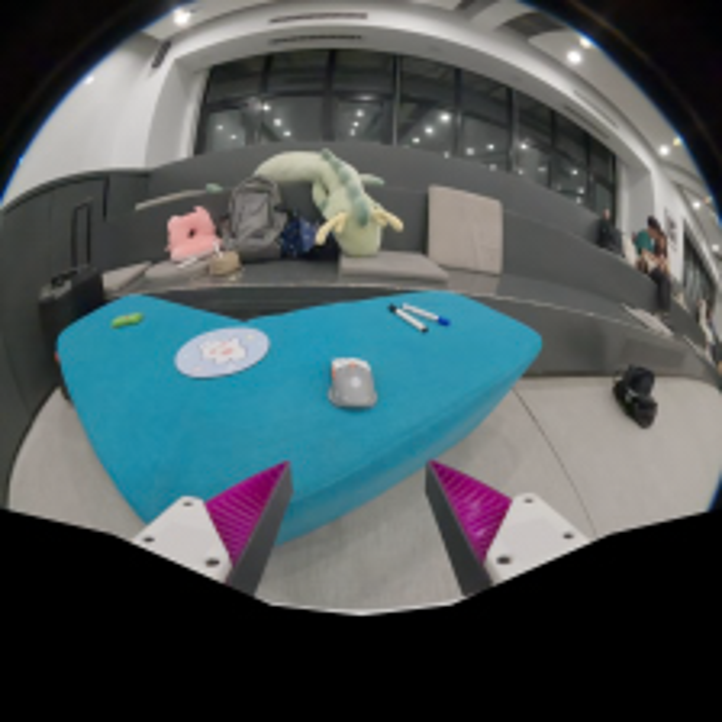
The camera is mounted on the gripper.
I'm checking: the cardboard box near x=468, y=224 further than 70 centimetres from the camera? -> yes
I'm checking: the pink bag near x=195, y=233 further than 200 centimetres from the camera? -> no
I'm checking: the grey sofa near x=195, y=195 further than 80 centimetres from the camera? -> yes
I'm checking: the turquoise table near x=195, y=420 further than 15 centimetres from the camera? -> yes
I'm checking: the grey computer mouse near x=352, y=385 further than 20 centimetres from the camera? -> yes
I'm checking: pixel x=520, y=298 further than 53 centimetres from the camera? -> yes
